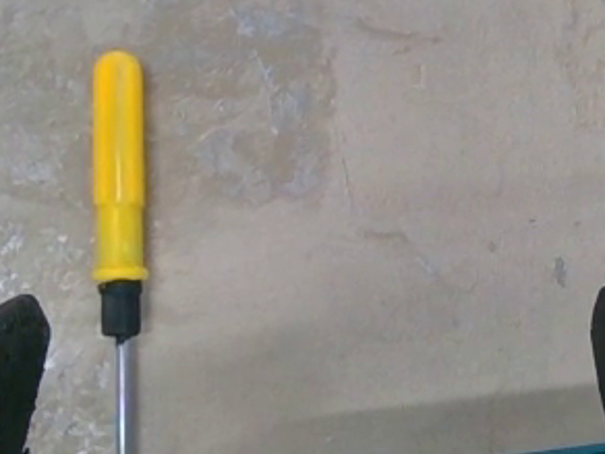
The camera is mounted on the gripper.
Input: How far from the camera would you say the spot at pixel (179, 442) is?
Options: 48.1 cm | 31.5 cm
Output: 31.5 cm
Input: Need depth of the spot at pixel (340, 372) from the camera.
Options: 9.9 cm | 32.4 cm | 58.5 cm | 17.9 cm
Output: 32.4 cm
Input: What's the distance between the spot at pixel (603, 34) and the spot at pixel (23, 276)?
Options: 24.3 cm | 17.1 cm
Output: 24.3 cm
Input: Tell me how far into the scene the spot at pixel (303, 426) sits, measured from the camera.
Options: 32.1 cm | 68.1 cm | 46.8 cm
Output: 32.1 cm
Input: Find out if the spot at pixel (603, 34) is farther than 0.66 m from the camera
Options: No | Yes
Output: No
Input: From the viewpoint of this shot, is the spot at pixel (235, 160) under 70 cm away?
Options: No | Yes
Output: Yes
